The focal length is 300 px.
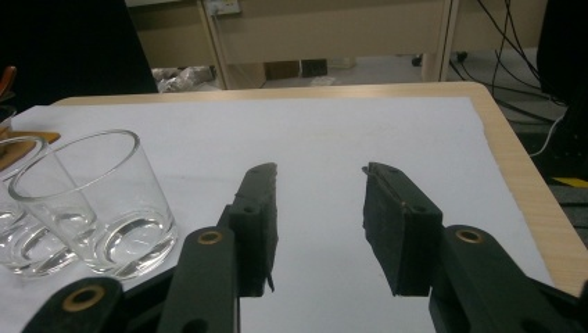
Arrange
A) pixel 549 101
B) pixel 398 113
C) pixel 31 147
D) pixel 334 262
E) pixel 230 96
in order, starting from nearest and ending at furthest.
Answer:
pixel 334 262 < pixel 31 147 < pixel 398 113 < pixel 230 96 < pixel 549 101

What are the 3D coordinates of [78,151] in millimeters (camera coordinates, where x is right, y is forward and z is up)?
(-153, 212, 11)

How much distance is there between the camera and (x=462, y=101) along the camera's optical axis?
34.5 centimetres

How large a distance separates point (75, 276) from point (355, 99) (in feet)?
1.10

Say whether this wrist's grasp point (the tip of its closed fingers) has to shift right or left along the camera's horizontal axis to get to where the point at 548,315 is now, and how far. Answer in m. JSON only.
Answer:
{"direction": "right", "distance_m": 0.030}

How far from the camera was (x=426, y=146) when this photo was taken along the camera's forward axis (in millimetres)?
288

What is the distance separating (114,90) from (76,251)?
160.3 centimetres

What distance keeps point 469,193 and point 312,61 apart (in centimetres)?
224.0

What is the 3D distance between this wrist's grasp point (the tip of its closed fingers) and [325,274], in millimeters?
104

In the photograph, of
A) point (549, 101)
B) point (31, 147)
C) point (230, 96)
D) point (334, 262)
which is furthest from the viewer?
point (549, 101)

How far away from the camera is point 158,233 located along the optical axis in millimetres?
213

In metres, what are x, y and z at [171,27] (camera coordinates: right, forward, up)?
(-0.696, 1.699, 0.794)

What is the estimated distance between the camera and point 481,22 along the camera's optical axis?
1329mm

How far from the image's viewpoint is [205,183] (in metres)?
0.29

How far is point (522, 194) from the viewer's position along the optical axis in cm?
24.7

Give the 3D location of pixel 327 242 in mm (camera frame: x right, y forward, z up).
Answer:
(24, 214, -53)

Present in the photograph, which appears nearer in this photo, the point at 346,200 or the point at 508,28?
the point at 346,200

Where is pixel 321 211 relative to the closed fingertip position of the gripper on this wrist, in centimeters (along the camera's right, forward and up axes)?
(1.2, 12.7, -2.9)

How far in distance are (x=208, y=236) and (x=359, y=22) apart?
1598mm

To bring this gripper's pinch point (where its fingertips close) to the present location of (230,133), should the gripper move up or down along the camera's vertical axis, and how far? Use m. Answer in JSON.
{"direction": "up", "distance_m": 0.046}

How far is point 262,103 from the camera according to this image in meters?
0.41

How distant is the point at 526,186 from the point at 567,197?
107.5 centimetres

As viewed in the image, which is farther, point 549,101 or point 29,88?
point 549,101

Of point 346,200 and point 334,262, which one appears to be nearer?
point 334,262

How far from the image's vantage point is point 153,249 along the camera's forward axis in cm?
21.1

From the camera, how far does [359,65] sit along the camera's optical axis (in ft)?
7.92

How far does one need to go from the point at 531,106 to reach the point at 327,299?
1.89 meters
